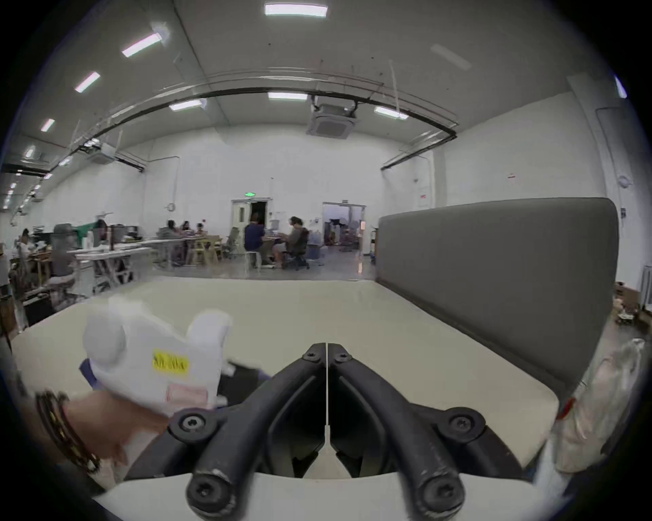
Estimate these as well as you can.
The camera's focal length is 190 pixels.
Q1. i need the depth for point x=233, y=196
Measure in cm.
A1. The camera is 634.5 centimeters from point x=233, y=196.

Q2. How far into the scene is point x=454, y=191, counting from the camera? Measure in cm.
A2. Close to 619.1 centimeters.

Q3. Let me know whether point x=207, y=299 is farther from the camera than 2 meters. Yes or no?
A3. no

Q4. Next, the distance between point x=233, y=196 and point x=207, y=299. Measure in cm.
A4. The distance is about 664.4 centimeters.

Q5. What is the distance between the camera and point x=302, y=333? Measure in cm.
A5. Looks like 65.7 centimeters.

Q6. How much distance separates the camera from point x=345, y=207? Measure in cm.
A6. The camera is 733.3 centimeters from point x=345, y=207.

